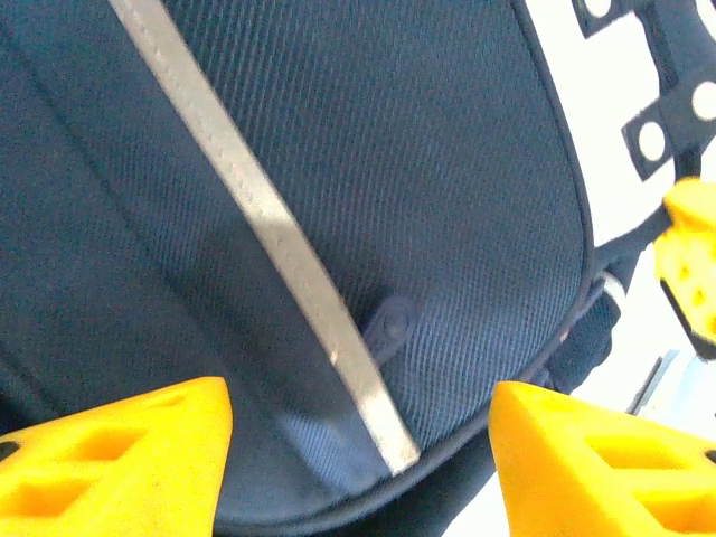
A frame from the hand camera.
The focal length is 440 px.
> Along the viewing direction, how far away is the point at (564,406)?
7.8 centimeters.
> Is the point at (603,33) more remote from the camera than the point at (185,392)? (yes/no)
Yes.
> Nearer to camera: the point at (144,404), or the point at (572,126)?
The point at (144,404).
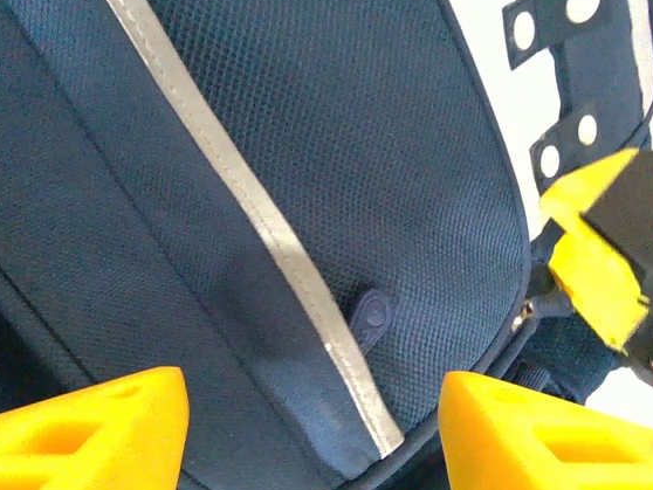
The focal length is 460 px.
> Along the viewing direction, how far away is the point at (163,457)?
8.0 centimeters.
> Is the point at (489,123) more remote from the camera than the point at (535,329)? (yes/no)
No.
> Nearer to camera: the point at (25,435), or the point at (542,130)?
The point at (25,435).
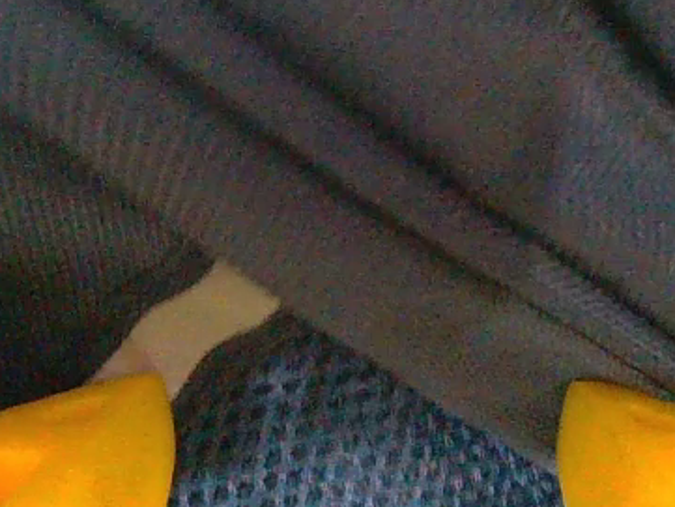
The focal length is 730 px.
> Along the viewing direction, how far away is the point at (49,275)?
8.9 centimeters.
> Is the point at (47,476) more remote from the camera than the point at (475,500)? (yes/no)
No.
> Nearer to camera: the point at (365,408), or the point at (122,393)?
The point at (122,393).
